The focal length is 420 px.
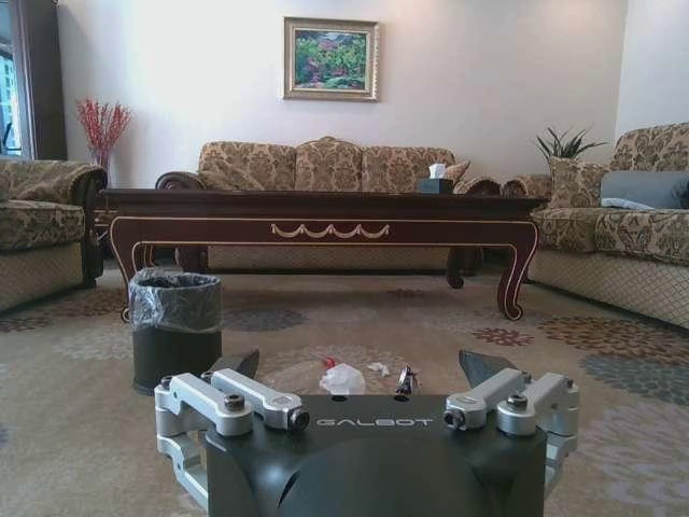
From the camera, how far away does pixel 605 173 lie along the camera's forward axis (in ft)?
7.710

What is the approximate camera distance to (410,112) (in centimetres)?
362.4

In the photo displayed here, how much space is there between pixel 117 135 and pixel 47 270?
6.368 ft

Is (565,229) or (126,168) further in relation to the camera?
(126,168)

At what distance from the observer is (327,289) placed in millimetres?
2331

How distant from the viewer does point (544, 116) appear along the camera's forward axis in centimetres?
370.6

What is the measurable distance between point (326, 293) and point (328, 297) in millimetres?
124

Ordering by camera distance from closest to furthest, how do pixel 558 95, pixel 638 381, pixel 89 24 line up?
pixel 638 381 → pixel 89 24 → pixel 558 95

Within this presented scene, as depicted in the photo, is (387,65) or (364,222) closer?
(364,222)

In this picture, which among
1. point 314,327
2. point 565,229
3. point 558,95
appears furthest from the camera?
point 558,95

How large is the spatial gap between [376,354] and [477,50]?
329.1 centimetres

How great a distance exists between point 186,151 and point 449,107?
7.469 feet

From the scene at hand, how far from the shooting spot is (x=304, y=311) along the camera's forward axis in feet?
5.974

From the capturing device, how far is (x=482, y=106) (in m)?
3.658

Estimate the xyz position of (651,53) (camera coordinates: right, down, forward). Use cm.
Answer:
(256.6, -170.5, 343.3)

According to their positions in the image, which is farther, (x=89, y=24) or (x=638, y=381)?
(x=89, y=24)

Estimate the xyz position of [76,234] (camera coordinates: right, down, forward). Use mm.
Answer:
(-1238, -126, 1976)

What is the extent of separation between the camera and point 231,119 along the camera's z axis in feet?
11.584

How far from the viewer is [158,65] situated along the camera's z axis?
3429mm

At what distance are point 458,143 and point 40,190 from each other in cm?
306.9

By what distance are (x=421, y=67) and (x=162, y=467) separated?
363.8cm

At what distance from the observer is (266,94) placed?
352.4 centimetres

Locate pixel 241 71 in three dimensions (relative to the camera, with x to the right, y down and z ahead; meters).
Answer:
(-0.810, -1.573, 3.485)
